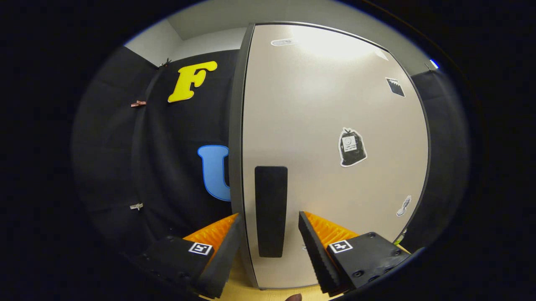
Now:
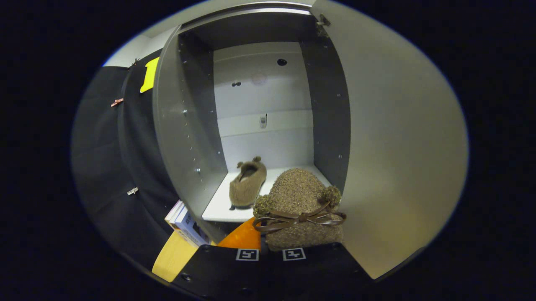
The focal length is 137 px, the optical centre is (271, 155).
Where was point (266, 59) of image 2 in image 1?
hidden
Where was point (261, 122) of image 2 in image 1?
hidden
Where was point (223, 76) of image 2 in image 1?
hidden
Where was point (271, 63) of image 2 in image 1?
hidden
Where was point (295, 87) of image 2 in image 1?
hidden
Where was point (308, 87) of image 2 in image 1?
hidden
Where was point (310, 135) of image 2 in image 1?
hidden
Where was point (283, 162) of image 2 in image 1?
hidden
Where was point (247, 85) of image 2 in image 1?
hidden
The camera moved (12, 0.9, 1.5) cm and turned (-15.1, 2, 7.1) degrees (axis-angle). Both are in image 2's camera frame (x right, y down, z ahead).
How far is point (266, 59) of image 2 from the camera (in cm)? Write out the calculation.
Match in image 1: hidden, so can't triangulate
Depth by eye ≈ 37.1 cm
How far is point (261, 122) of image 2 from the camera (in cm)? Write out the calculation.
Match in image 1: hidden, so can't triangulate
Depth by eye ≈ 46.3 cm
